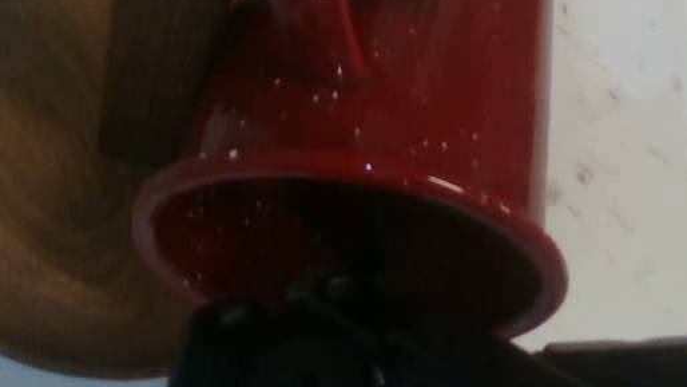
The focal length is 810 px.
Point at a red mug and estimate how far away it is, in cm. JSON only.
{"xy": [366, 138], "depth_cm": 15.5}
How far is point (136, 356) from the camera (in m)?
0.23
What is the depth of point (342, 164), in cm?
15.0
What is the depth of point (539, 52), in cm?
19.9
